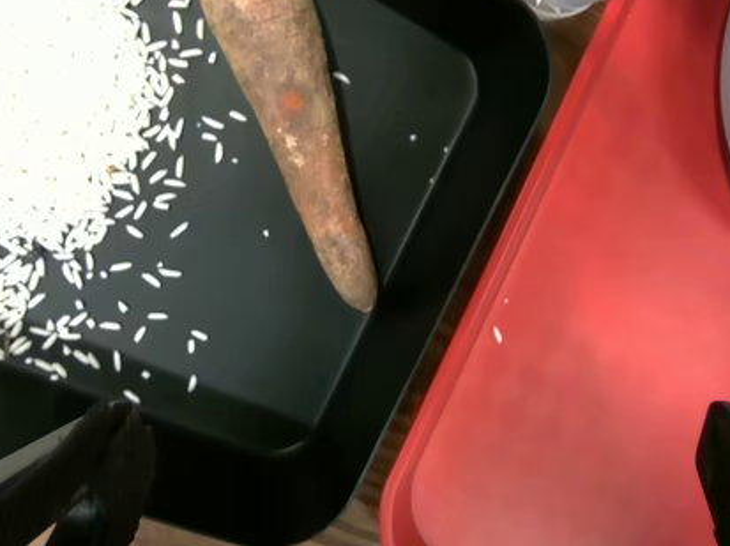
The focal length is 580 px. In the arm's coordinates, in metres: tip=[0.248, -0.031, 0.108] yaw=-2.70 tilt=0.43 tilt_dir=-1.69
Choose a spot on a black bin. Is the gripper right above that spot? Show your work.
Black bin: at (425, 106)
Going straight down, the gripper lands at: (347, 298)
Error right in the picture ≈ 0.029 m
Error up in the picture ≈ 0.067 m
Picture right, in the arm's axes = (cos(yaw), sin(yaw)) = (cos(-2.70), sin(-2.70)) = (-0.904, -0.427)
Picture up, in the arm's axes = (-sin(yaw), cos(yaw)) = (0.427, -0.904)
Move = error right × picture right + error up × picture up = 0.029 × (-0.904, -0.427) + 0.067 × (0.427, -0.904) = (0.002, -0.073) m
Goal = tip + move = (0.248, -0.031) + (0.002, -0.073) = (0.250, -0.104) m
Length of the move = √(0.002² + (-0.073)²) = 0.073 m
Lined up (within 0.02 m)? 0.073 ≥ 0.02, so no
